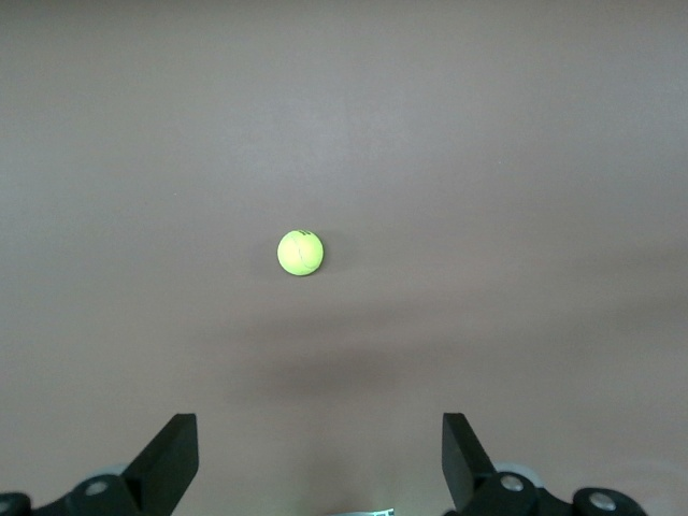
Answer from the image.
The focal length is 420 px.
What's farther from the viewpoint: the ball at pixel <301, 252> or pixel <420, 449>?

pixel <420, 449>

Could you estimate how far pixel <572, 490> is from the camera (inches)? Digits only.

27.7

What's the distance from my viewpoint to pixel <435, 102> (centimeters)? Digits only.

61.3

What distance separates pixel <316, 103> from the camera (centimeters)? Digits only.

61.0

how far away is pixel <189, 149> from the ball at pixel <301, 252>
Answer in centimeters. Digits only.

23.0

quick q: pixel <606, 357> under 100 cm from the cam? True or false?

True.

